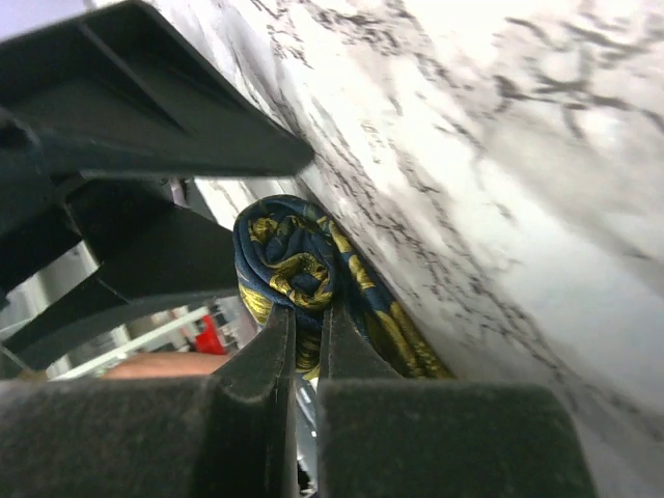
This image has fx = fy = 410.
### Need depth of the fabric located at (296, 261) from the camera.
Close to 14cm.

